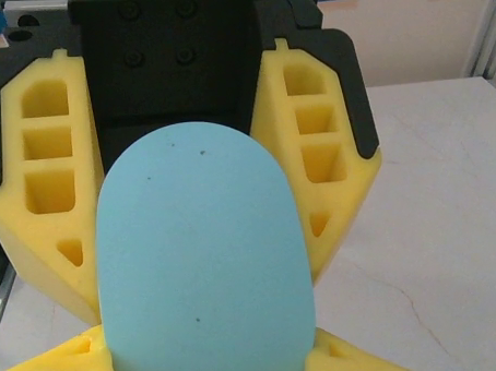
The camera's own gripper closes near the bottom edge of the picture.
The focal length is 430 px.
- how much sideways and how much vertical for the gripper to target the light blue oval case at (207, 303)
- 0.00 m left, 0.02 m up
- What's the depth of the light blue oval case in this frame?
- 0.08 m
